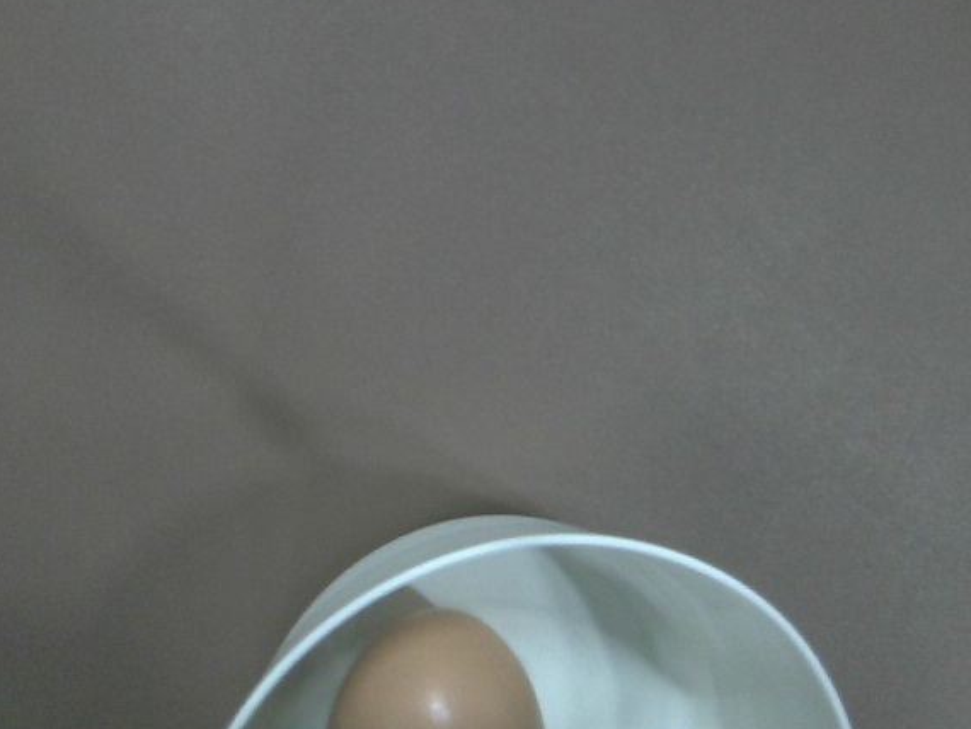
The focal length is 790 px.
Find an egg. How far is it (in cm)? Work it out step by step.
Pixel: (438, 678)
Edge pixels: (348, 676), (525, 676)
Size in the image = 525 - 348 = 177 px
Real size ~ 3.3 cm
Distance = focal length * real size / size in the image = 790 * 3.3 / 177 = 14.7 cm
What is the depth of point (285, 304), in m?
0.161
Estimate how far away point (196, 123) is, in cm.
15.5
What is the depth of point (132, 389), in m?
0.158
